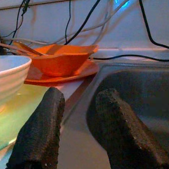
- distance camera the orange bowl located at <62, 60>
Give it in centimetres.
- 31.1cm
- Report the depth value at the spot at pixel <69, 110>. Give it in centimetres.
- 21.0cm
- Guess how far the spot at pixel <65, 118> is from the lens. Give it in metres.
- 0.192m
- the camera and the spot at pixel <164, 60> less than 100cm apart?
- yes
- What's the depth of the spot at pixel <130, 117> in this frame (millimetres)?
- 71mm
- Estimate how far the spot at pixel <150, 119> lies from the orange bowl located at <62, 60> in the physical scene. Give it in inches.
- 11.9in
